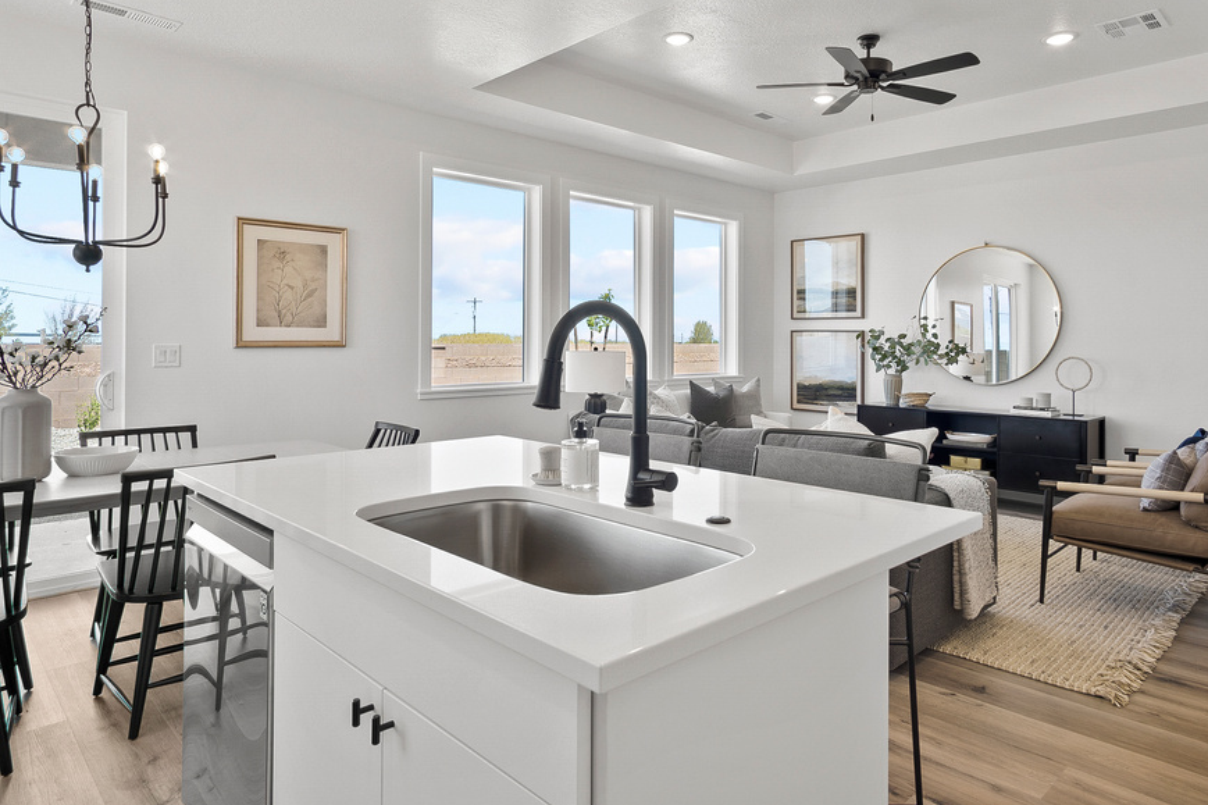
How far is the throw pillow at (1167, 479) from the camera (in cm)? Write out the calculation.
Edge pixels: (1176, 450), (1152, 512)
Actual span ≈ 28.7 cm
Span in pixels = √((1176 − 1152)² + (512 − 450)²) = 66 px
Focal length ≈ 770 px
Depth = focal length × actual span ÷ span in pixels = 770 × 28.7 ÷ 66 = 334.8 cm
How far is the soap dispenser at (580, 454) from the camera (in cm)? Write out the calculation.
Edge pixels: (579, 419), (579, 490)
Actual span ≈ 15.2 cm
Span in pixels = 490 − 419 = 71 px
Depth = focal length × actual span ÷ span in pixels = 770 × 15.2 ÷ 71 = 164.8 cm
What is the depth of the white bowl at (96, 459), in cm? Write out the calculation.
Edge pixels: (52, 457), (138, 454)
Actual span ≈ 30.2 cm
Span in pixels = √((138 − 52)² + (457 − 454)²) = 86 px
Depth = focal length × actual span ÷ span in pixels = 770 × 30.2 ÷ 86 = 270.4 cm
